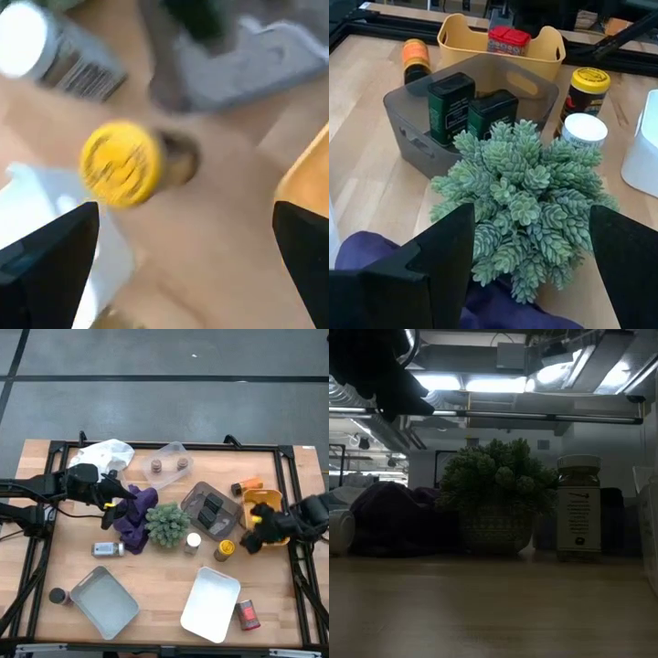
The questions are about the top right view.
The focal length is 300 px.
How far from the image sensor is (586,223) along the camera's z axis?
21.8 centimetres

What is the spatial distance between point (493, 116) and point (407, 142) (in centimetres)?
10.7

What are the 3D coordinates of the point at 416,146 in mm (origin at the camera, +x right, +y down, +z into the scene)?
(-89, -21, 343)

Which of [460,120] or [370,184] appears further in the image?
[460,120]

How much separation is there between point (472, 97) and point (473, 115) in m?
0.055

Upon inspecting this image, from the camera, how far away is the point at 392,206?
34.0 cm

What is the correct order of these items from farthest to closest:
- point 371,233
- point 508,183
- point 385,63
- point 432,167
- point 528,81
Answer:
point 385,63 > point 528,81 > point 432,167 > point 371,233 > point 508,183

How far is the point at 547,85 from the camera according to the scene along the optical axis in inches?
16.32

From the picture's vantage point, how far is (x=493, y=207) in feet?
0.732

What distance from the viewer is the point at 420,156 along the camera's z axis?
34.8cm

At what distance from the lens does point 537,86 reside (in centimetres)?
42.6

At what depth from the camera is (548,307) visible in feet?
0.921

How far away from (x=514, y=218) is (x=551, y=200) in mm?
37

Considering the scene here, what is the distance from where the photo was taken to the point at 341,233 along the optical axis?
1.021 feet

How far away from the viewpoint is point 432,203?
1.146ft

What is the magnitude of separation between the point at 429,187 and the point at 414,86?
0.129m

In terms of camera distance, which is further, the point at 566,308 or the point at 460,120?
the point at 460,120

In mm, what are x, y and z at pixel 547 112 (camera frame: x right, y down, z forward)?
(74, -72, 405)

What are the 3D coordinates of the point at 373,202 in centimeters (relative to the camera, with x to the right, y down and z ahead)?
(-13.9, 4.4, 34.2)

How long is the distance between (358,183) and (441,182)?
14.9 cm

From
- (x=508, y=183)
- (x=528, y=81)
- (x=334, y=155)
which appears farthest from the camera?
(x=528, y=81)

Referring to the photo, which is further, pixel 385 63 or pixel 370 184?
pixel 385 63

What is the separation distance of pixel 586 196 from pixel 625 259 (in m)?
0.161
